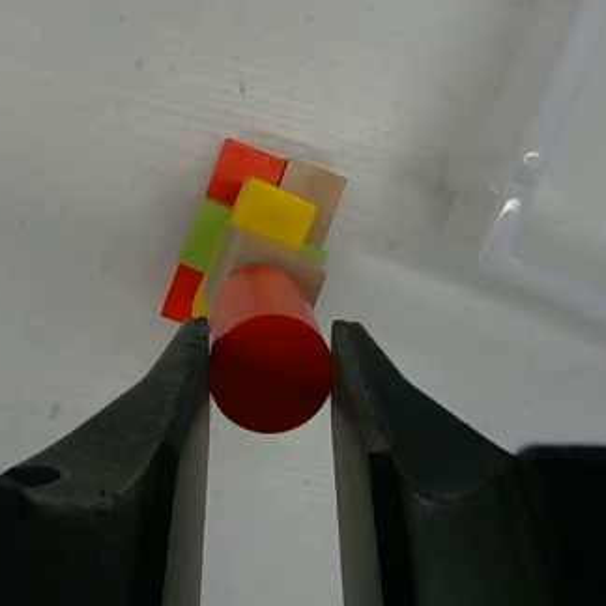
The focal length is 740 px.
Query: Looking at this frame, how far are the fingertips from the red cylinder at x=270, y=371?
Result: 0.6in.
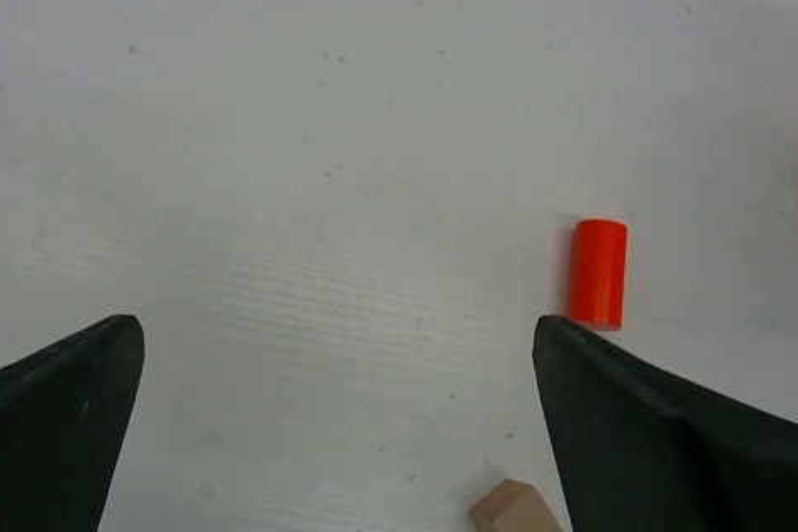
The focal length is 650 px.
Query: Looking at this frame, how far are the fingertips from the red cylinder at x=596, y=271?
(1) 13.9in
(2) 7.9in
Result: 2
